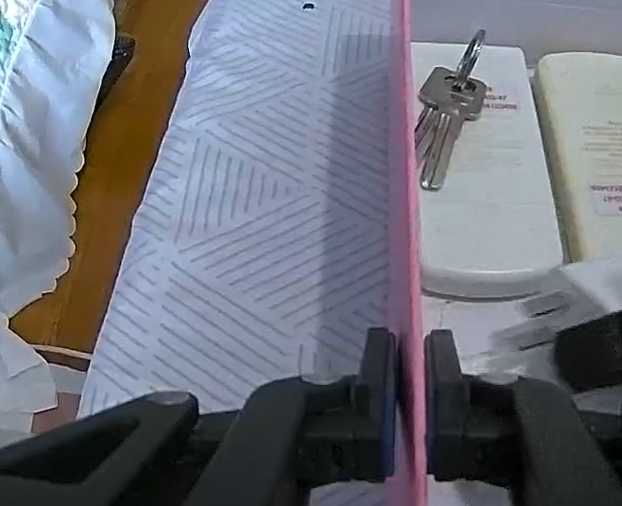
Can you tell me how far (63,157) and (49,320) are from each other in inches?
9.45

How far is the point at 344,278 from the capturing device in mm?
254

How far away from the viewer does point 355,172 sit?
0.28m

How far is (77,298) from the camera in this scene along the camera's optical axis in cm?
100.8

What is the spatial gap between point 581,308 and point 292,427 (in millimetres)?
122

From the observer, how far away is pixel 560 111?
275mm

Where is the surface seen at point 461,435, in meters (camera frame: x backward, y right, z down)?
(-0.095, 0.020, 0.026)

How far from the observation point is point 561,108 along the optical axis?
0.28 m

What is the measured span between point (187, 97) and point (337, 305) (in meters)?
0.12

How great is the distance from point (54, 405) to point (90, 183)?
1.240 feet

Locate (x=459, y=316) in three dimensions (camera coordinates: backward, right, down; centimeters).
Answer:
(-24.5, 5.2, 2.3)

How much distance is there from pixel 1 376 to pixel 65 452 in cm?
93.2

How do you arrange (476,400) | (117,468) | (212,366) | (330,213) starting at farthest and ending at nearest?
(330,213) > (212,366) > (476,400) > (117,468)

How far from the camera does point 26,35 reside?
89.0 cm

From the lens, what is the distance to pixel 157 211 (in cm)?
27.5

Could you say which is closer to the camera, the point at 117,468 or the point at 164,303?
the point at 117,468

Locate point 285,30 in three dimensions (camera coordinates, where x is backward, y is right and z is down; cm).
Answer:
(-33.0, -1.4, -10.7)

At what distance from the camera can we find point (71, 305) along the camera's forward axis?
3.288ft

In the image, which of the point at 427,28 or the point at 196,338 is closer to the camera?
the point at 196,338

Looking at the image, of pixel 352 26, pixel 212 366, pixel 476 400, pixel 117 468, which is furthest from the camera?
pixel 352 26

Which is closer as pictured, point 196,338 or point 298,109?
point 196,338

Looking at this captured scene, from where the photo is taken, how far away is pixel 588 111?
0.898ft
